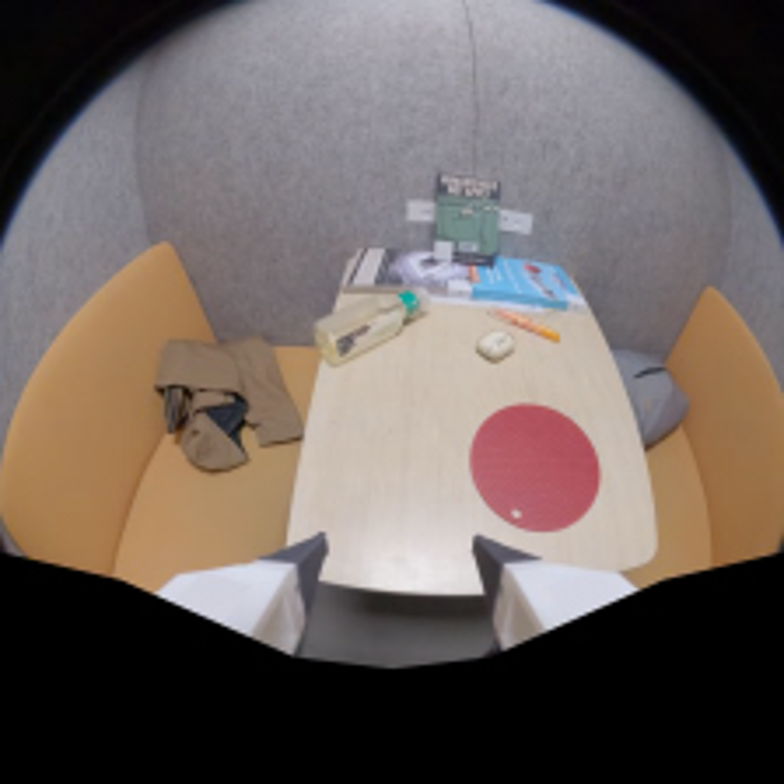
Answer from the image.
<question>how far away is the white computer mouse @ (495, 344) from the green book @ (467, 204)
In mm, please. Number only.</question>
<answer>346</answer>
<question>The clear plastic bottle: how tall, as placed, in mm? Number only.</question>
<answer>53</answer>
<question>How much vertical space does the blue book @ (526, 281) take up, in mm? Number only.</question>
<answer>28</answer>
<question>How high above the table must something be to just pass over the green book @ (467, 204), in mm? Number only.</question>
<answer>210</answer>
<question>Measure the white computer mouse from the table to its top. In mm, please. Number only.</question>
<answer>27</answer>
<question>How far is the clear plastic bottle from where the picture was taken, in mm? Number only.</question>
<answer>433</answer>
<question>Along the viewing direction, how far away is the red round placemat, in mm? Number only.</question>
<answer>320</answer>
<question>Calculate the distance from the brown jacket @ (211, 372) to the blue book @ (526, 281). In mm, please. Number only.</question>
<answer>784</answer>
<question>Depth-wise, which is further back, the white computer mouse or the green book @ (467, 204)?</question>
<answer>green book</answer>
